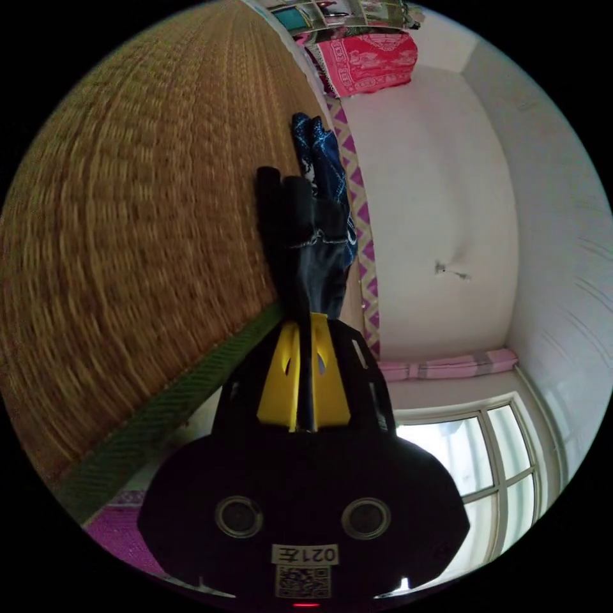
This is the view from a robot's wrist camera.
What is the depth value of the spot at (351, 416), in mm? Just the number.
63
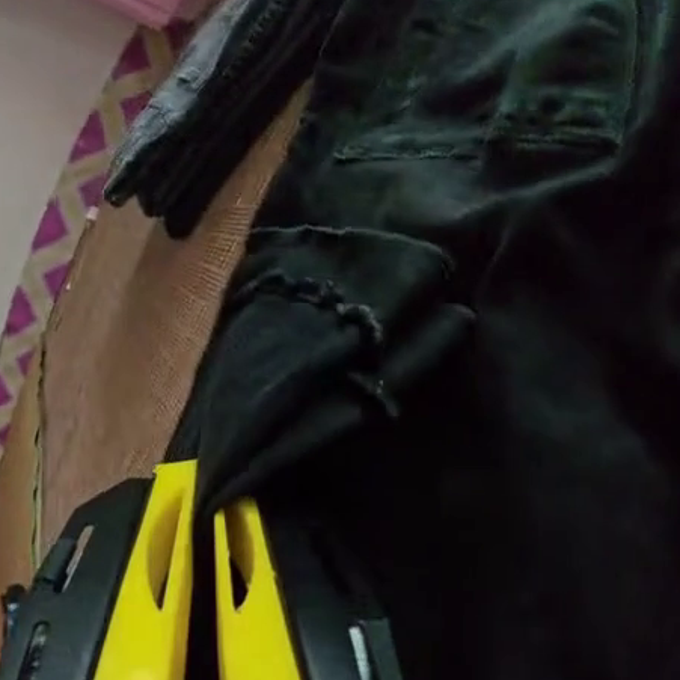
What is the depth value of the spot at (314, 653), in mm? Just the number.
60
